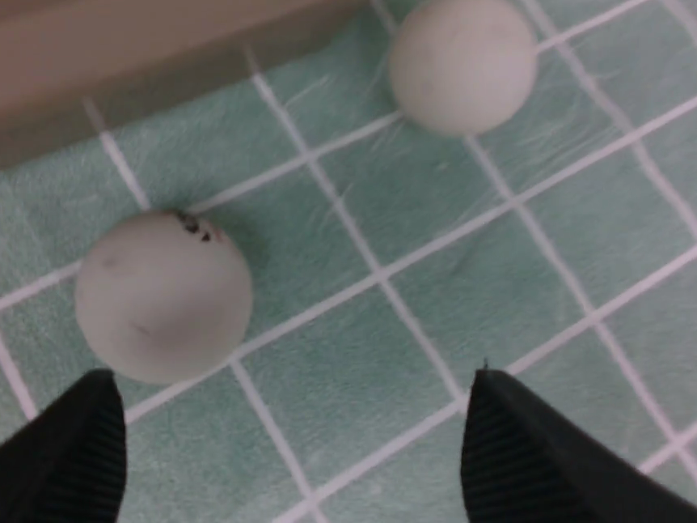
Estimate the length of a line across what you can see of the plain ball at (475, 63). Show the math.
Actual span: about 3.9 cm
Opposite edges: (389, 63), (537, 63)
Apparent span = 537 - 389 = 148 px
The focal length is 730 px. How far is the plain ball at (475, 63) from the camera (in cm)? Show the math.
Distance from the camera = focal length * actual span / apparent span = 730 * 3.9 / 148 = 19.2 cm
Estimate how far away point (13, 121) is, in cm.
10.5
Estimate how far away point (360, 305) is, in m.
0.194
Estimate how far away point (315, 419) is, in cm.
18.1
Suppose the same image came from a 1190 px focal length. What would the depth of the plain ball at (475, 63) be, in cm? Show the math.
Distance from the camera = focal length * actual span / apparent span = 1190 * 3.9 / 148 = 31.4 cm
